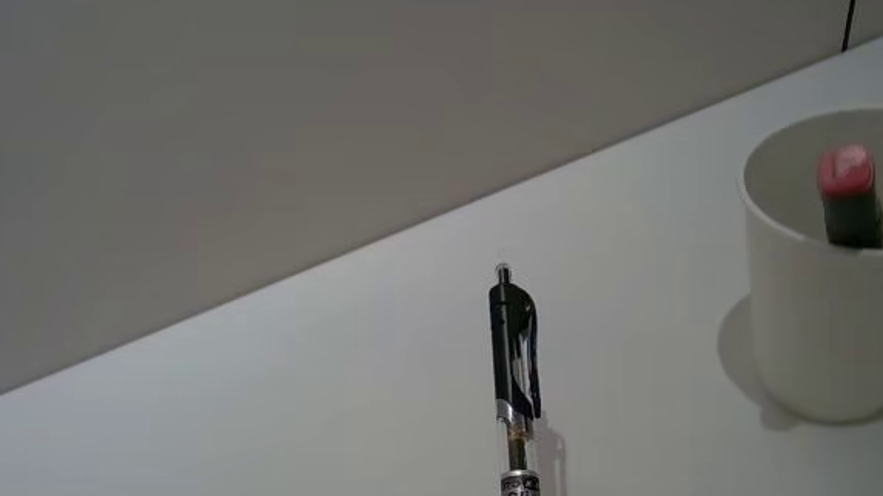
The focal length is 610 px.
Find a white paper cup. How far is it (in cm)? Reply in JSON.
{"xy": [848, 321], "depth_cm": 22.0}
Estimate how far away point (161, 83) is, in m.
0.333
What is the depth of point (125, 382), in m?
0.367
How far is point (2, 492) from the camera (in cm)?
32.7
